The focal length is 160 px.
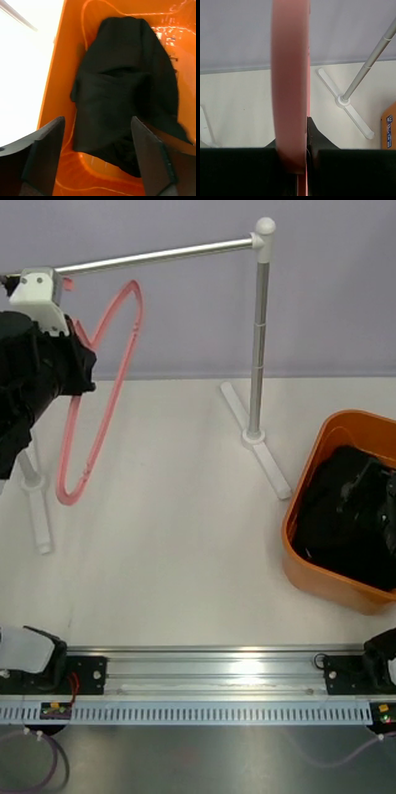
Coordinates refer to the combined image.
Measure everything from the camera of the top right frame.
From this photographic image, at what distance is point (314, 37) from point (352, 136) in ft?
1.381

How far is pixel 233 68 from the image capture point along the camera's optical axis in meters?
0.716

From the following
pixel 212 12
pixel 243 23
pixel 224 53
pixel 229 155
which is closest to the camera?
pixel 229 155

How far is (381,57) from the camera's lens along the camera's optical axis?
83.1cm

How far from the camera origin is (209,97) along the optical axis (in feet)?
2.096

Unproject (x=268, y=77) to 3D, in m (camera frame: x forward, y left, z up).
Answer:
(0.710, 0.130, 0.091)

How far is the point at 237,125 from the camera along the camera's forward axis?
1.956 feet

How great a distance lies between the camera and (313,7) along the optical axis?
52.7 centimetres

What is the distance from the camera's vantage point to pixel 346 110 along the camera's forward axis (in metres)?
0.647

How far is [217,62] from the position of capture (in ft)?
2.225

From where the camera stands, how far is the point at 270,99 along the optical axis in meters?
0.658

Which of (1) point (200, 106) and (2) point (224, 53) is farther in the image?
(2) point (224, 53)

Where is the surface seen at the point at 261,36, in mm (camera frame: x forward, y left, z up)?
(598, 135, 230)

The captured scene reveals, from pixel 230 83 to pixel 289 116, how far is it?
673 mm

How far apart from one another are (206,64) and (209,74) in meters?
0.043

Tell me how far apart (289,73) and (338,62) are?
786 mm

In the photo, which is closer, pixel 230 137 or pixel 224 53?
pixel 230 137
